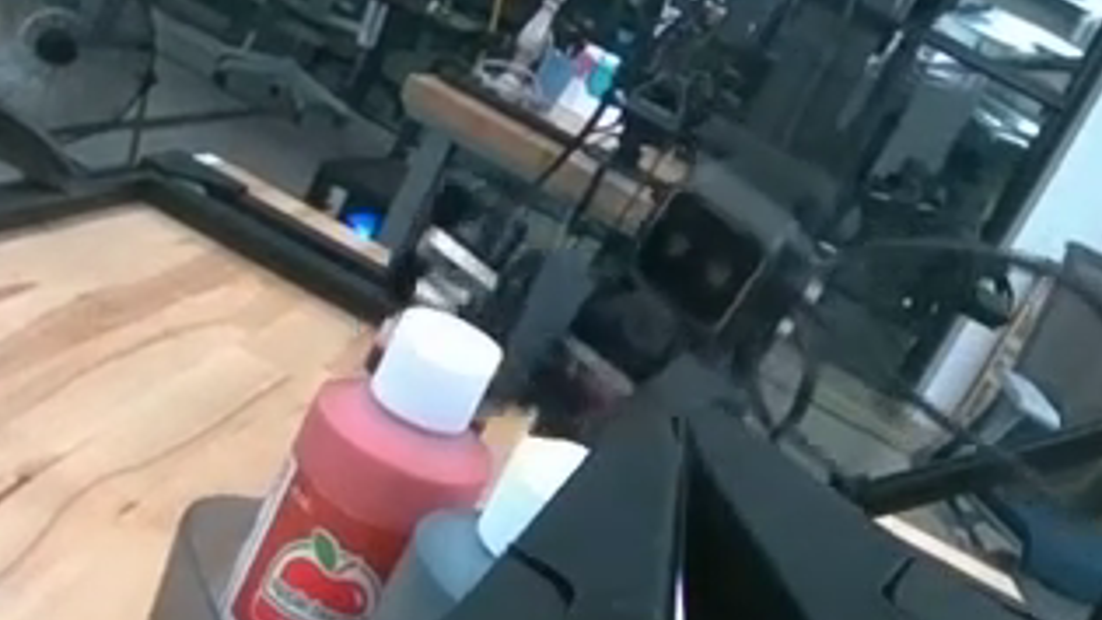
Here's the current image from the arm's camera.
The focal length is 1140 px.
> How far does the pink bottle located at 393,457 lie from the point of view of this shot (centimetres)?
~26.4 centimetres
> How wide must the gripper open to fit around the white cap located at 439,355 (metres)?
~0.026 metres
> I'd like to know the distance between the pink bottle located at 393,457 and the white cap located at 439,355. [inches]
~1.0 inches
